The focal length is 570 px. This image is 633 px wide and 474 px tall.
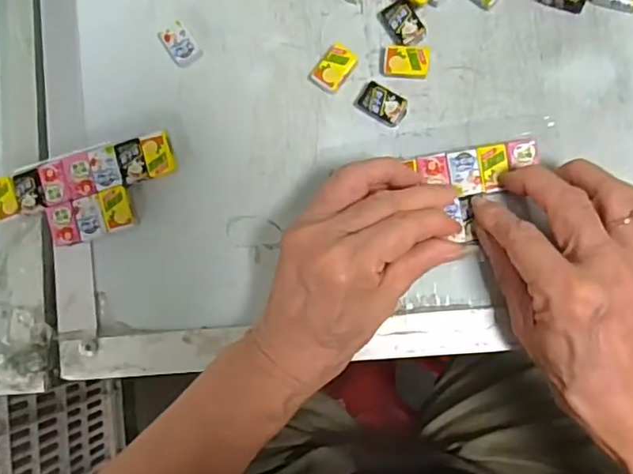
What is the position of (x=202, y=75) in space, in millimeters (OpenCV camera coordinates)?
(-69, -99, 354)

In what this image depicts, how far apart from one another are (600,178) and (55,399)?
85.8cm

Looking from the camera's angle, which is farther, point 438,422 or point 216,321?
point 438,422

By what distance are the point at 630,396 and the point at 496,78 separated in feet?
0.598

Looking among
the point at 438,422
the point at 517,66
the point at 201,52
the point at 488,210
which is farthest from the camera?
the point at 438,422

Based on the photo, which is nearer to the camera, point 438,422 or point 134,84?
point 134,84

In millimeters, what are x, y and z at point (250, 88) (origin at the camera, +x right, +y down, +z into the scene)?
(-40, -90, 347)

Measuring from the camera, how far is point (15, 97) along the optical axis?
375 millimetres

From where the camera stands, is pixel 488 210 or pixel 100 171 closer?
pixel 488 210

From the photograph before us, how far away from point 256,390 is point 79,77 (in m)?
0.230

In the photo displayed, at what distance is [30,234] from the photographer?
36.0 cm

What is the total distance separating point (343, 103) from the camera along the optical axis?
0.338 metres

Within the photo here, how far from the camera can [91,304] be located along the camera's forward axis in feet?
1.168

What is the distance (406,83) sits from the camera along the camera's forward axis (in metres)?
0.332

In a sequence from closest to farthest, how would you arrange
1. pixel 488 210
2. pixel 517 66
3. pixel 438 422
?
pixel 488 210 → pixel 517 66 → pixel 438 422

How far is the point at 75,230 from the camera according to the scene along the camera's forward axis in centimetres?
34.9

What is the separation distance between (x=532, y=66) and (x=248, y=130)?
169 millimetres

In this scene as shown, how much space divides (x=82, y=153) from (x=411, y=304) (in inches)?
8.53

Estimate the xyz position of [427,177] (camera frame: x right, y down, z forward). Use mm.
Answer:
(62, -33, 317)

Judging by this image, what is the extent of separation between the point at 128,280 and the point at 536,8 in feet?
0.948

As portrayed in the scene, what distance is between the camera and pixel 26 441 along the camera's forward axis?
31.95 inches

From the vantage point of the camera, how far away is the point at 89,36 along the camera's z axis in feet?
1.209

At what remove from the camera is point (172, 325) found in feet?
1.134
